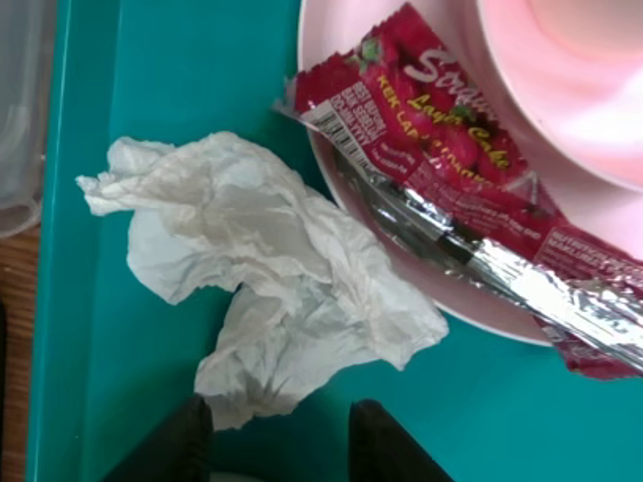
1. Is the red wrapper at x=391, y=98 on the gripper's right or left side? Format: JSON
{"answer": "right"}
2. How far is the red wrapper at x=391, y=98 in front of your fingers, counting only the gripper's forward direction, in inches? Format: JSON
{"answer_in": 3.8}
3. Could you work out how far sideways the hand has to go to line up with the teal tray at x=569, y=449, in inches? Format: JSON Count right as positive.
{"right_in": 4.2}
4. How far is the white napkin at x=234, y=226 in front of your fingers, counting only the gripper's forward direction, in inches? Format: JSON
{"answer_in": 3.1}
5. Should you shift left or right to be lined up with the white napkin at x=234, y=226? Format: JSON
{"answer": "left"}
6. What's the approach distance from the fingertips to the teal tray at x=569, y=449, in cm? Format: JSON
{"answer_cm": 6.4}
